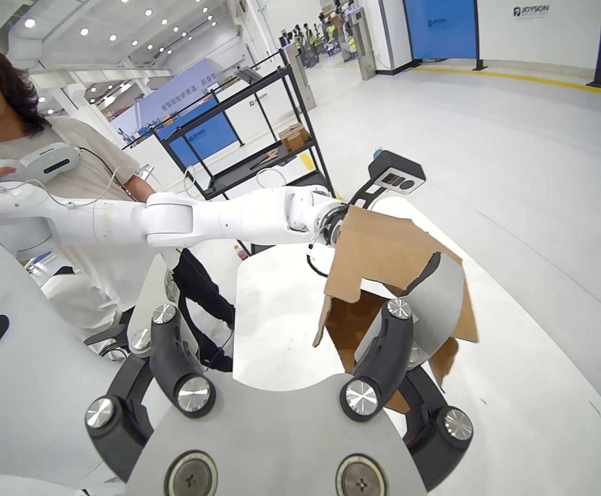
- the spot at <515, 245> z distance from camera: 1057 mm
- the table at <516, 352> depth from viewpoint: 330 mm
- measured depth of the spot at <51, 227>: 398 mm
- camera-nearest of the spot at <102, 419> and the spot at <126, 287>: The spot at <102, 419>
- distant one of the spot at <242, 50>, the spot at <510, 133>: The spot at <242, 50>
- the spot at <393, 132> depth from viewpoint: 2352 mm
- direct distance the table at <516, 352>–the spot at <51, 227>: 819 mm
